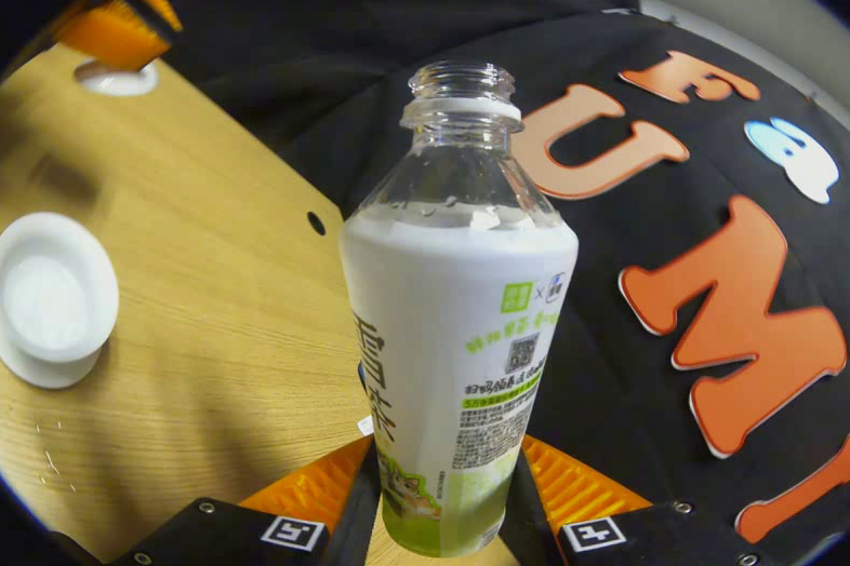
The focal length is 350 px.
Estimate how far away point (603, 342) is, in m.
0.425
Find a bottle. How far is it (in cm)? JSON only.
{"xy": [456, 240], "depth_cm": 6.2}
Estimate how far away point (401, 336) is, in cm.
7.0
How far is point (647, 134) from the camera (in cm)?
48.1
